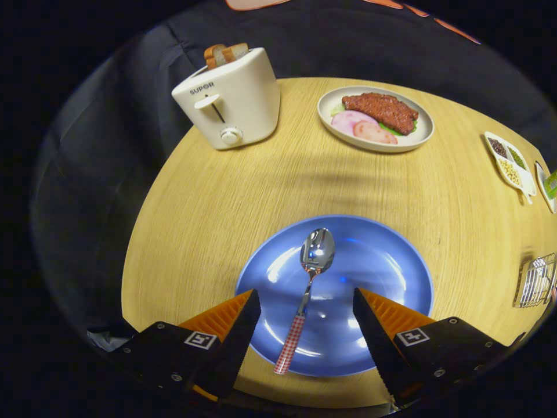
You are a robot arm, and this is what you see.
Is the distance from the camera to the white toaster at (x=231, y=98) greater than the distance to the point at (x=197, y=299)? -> no
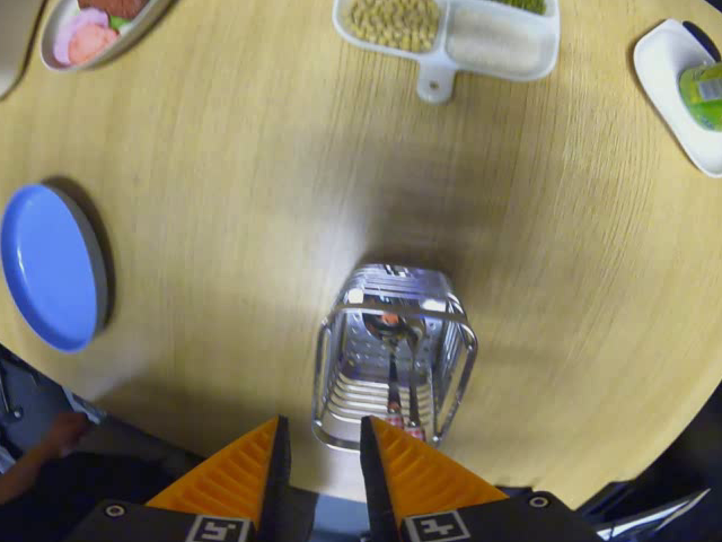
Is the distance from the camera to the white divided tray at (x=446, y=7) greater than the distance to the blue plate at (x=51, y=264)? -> no
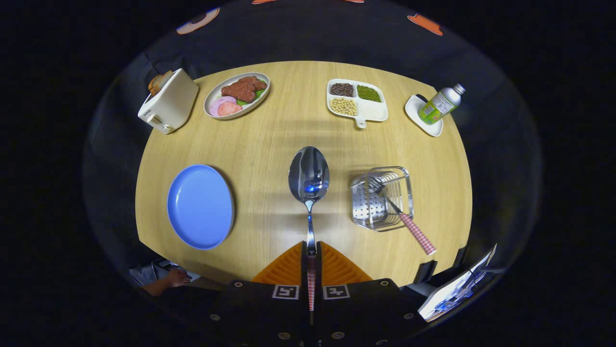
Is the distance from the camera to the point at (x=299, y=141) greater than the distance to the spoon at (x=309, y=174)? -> yes
